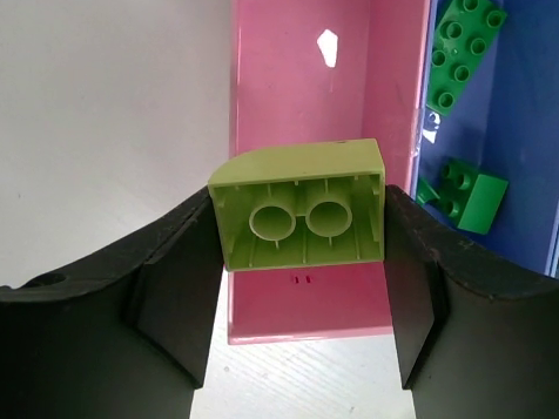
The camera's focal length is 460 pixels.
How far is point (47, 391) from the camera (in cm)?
5.9
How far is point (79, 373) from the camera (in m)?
0.062
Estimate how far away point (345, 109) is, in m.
0.247
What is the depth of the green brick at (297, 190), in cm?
14.3
